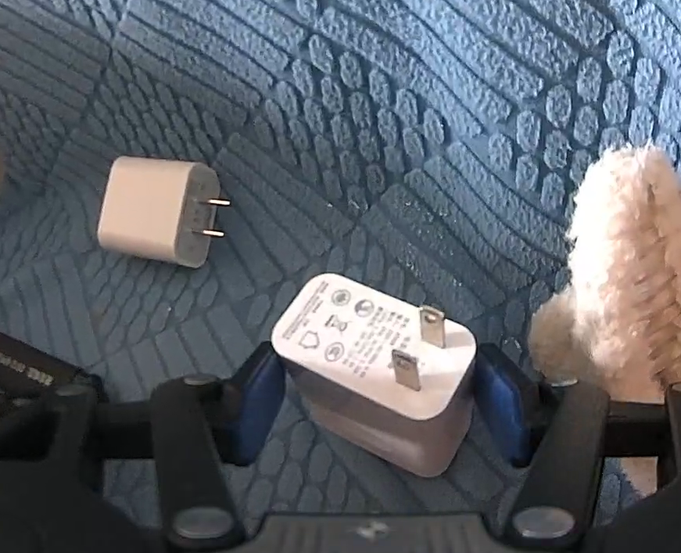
(1) Locate the blue textured cushion with one point. Return JSON.
Solution: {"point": [366, 6]}
(2) Which is at less depth: the large white plug adapter or the surface at (x=103, y=51)? Return JSON.
Solution: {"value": "large white plug adapter"}
